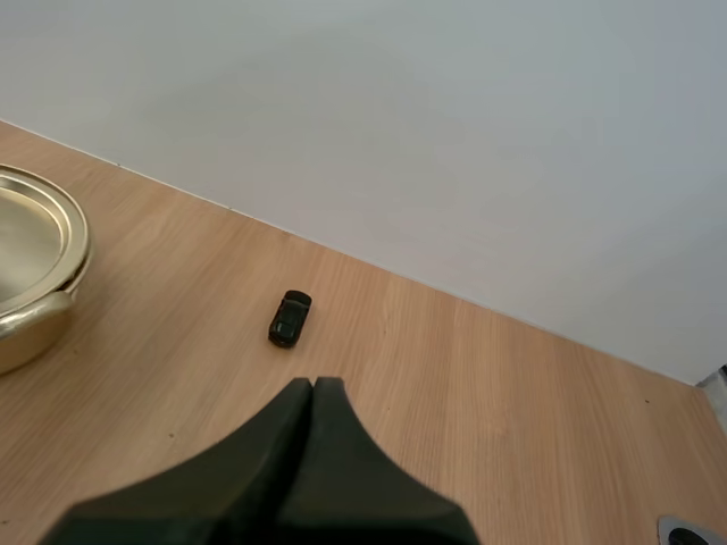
Operator: please estimate depth for the tiny dark toy car
Report lengths in millimetres.
Robot: roughly 402 mm
Operator: Determine the physical width of the tiny dark toy car. Report lengths in millimetres.
Robot: roughly 27 mm
